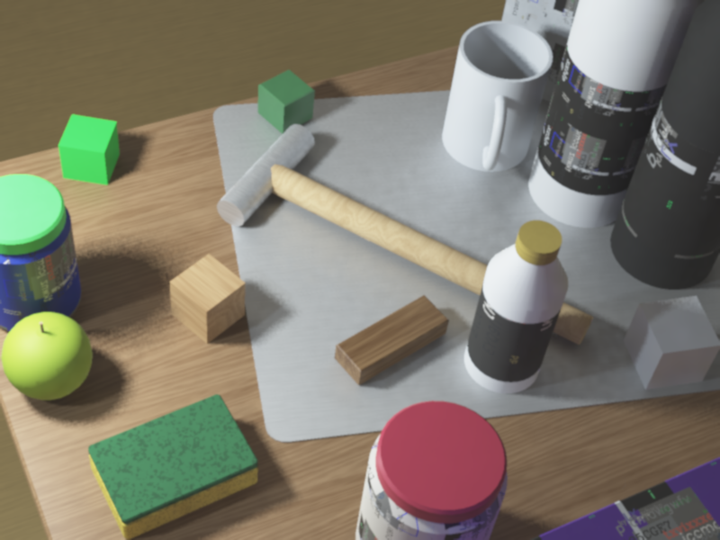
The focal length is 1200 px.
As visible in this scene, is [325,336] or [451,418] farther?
[325,336]

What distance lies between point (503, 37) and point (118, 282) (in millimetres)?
390

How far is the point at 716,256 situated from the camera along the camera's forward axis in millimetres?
980

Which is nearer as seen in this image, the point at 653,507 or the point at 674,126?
the point at 653,507

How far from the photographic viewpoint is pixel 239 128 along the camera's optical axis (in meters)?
1.063

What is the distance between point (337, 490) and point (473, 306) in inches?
7.93

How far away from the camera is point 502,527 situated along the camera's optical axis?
0.834m

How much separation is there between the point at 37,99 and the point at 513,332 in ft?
4.656

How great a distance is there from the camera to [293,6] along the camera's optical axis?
2.278m

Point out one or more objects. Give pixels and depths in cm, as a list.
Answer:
- sponge [173,465]: 81.0 cm
- cube [207,298]: 88.9 cm

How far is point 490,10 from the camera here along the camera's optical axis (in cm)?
232.4

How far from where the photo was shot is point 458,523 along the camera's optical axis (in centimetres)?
71.7

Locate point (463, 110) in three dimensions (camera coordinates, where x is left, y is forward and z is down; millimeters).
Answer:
(-88, 1019, -136)

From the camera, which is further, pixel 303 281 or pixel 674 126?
pixel 303 281

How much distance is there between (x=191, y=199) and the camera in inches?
39.59

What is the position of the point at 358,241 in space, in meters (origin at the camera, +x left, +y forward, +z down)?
(0.001, 0.990, -0.023)

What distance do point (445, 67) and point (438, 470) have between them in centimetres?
52.7

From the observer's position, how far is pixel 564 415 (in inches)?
35.38
